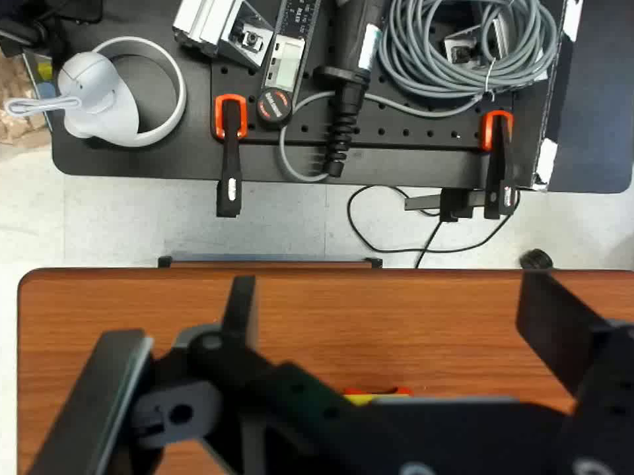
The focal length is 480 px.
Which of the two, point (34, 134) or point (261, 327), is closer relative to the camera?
point (261, 327)

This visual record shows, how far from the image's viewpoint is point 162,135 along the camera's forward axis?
0.50 meters

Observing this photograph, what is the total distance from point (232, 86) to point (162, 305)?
0.801 feet

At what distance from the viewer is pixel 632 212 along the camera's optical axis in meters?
1.46

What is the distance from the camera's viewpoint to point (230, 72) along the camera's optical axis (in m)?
0.52

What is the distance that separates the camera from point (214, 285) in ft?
1.40

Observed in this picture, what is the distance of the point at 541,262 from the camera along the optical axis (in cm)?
134.4

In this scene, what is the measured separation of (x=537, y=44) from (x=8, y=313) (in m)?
1.16

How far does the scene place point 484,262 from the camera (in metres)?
1.34

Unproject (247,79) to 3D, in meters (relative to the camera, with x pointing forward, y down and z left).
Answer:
(0.516, -0.169, 0.075)

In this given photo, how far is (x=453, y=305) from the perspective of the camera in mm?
471

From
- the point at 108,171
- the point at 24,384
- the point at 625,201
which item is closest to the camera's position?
the point at 24,384

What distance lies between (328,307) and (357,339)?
1.65 inches

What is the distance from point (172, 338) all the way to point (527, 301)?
0.34m

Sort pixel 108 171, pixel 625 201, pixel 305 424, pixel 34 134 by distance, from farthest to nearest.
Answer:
1. pixel 625 201
2. pixel 34 134
3. pixel 108 171
4. pixel 305 424

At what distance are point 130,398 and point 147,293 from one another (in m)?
0.34

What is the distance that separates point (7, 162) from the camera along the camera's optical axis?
1.08 metres

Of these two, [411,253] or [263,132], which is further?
[411,253]

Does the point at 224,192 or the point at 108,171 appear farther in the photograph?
the point at 108,171

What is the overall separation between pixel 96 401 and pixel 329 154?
450 mm

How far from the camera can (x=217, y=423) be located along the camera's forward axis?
114mm

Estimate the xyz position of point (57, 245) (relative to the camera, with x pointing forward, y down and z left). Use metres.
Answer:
(1.109, 0.018, 0.599)

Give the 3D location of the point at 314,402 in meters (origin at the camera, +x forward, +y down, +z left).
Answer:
(0.087, 0.030, 0.000)
